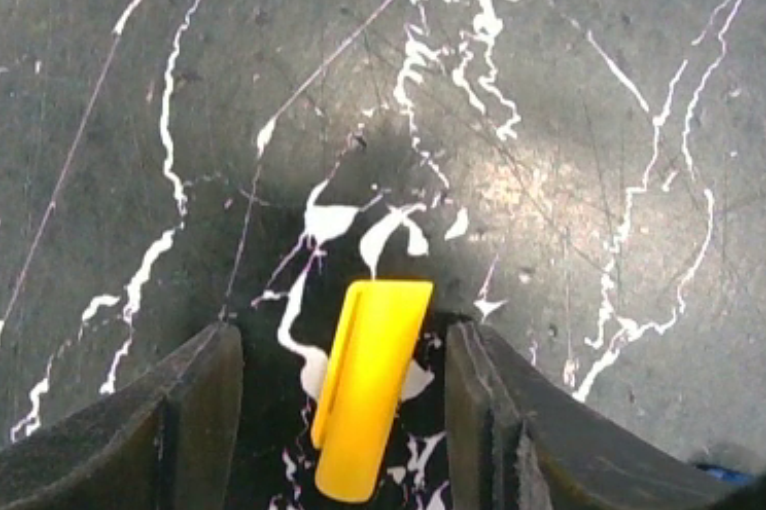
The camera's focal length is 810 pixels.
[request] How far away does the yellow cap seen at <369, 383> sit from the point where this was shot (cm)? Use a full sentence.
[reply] The yellow cap seen at <369, 383> appears at a camera distance of 14.6 cm.
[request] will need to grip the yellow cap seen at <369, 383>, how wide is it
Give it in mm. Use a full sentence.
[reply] The width of the yellow cap seen at <369, 383> is 14 mm.
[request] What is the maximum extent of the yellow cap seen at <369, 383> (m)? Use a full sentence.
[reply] The span of the yellow cap seen at <369, 383> along its longest direction is 0.042 m.
